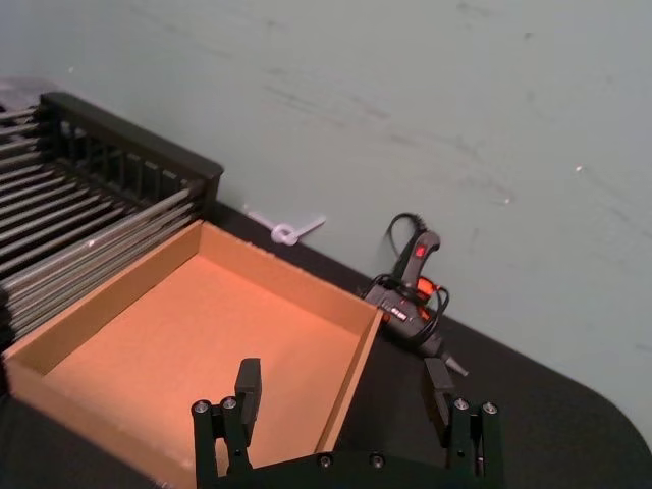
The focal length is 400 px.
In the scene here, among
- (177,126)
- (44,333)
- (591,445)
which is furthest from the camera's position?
(177,126)

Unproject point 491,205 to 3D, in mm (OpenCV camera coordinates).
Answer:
(158, -44, 387)

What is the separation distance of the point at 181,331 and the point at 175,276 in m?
0.068

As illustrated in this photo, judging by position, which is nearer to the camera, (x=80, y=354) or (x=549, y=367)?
(x=80, y=354)

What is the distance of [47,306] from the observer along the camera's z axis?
0.845 ft

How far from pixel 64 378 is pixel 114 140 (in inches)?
9.34

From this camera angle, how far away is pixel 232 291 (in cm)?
38.7

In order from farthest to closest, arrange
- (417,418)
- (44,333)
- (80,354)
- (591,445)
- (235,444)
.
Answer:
(591,445), (417,418), (80,354), (44,333), (235,444)

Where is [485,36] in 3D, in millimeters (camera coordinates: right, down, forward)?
(130, -178, 331)

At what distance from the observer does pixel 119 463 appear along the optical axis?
0.239m

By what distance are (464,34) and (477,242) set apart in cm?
19.3

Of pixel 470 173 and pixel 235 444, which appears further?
pixel 470 173

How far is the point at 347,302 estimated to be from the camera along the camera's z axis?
0.377 meters

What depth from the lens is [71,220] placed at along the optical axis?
1.244ft

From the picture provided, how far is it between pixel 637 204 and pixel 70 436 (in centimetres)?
46.3

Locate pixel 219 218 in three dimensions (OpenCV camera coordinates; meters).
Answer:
(-0.130, -0.038, 0.479)

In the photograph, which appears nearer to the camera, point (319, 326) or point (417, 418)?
point (417, 418)

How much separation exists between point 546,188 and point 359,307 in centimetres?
20.3

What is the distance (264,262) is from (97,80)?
0.349 metres

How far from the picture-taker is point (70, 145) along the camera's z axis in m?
0.432

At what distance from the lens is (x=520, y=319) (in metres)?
0.429

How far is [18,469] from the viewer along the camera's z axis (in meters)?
0.223

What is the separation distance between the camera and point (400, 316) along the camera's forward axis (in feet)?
1.255
